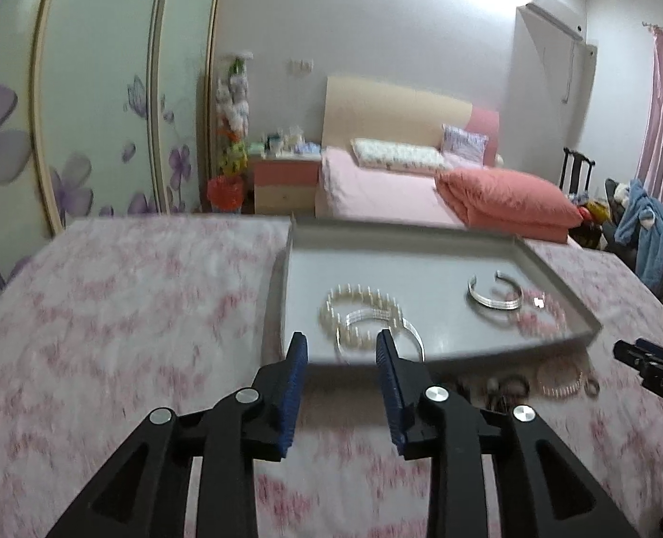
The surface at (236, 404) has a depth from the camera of 69 mm.
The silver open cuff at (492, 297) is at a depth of 293 mm.
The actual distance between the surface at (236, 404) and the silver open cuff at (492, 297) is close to 304 mm.
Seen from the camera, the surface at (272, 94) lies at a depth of 1841 mm.
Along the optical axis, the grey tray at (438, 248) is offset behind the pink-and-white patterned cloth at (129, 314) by 138 mm.
